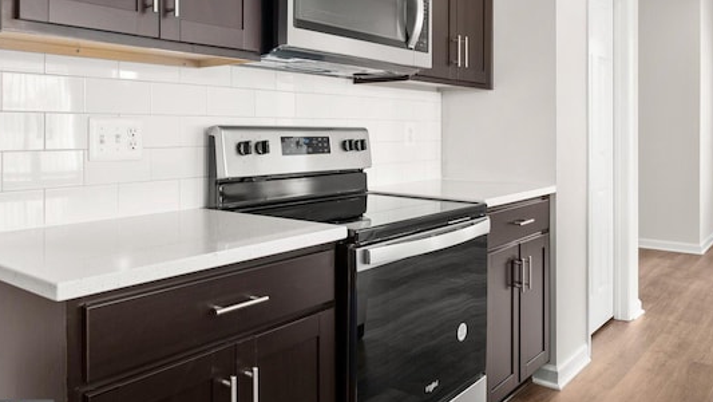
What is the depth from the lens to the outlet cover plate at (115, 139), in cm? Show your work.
Opposite edges: (88, 139), (143, 139)
Real size across the line of sight ≈ 15.2 cm
Size in pixels = 143 - 88 = 55 px
Focal length ≈ 600 px
Depth = focal length × real size / size in pixels = 600 × 15.2 / 55 = 165.8 cm
